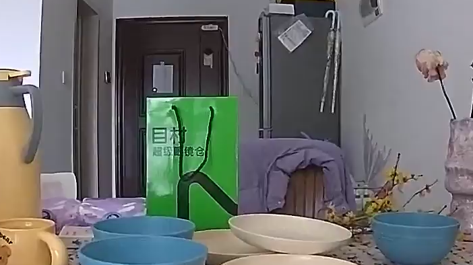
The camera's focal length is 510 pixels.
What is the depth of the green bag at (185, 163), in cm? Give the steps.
Actual size ~ 16.7 cm
Edge pixels: (146, 163), (237, 163)
Apparent size = 237 - 146 = 91 px
Distance from the camera = focal length * actual size / apparent size = 510 * 16.7 / 91 = 93.6 cm
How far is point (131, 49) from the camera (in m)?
5.227
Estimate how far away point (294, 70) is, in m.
3.396
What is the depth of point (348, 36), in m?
3.102
